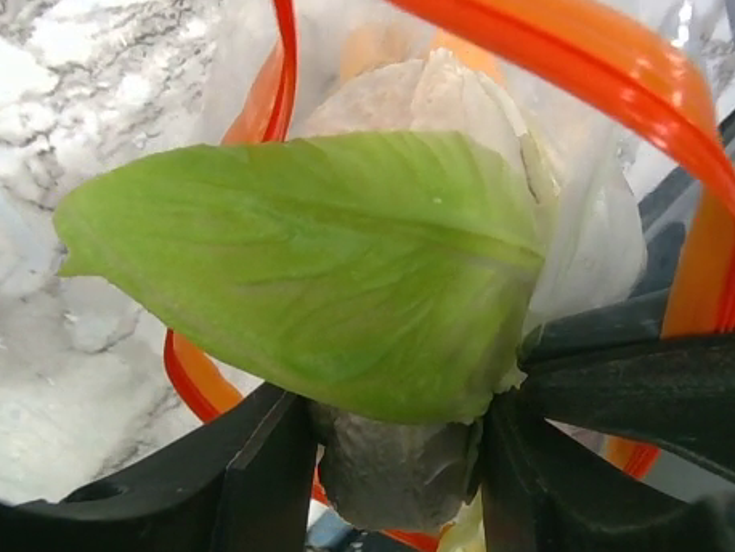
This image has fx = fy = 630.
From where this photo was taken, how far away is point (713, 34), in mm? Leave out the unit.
548
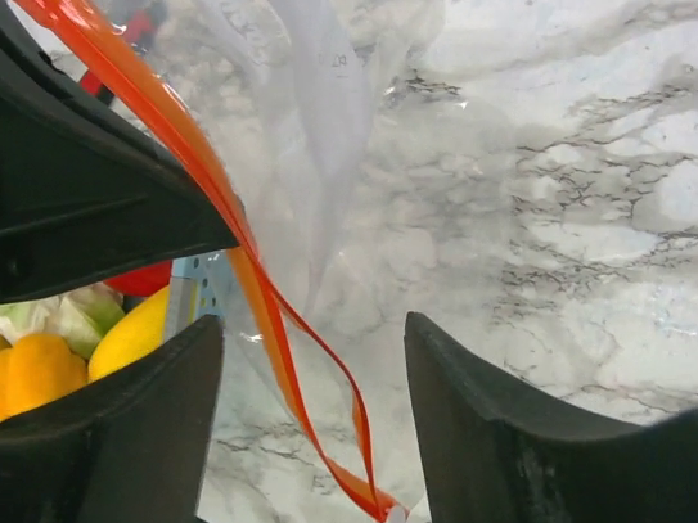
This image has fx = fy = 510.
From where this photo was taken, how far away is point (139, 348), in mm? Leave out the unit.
360
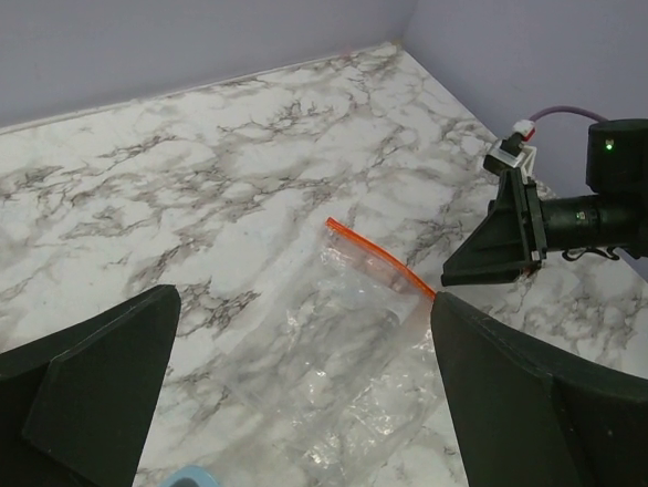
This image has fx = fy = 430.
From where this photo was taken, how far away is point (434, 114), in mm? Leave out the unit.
775
